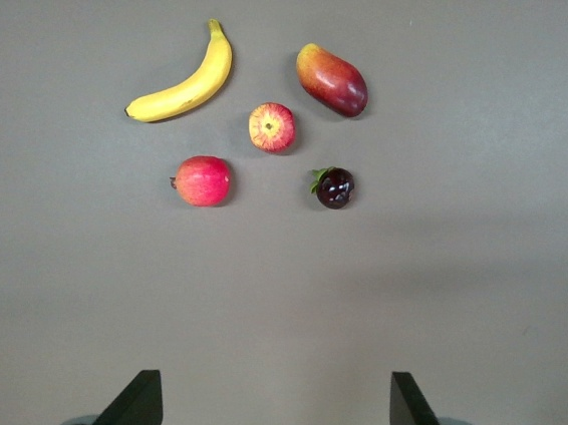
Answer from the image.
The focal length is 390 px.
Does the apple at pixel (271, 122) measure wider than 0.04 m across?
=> Yes
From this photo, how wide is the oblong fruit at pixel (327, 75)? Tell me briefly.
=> Best guess: 0.06 m.
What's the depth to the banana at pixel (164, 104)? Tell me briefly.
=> Approximately 0.56 m.
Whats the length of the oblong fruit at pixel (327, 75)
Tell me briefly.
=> Probably 0.11 m.
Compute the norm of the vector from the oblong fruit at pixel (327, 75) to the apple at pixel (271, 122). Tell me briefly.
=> approx 0.10 m
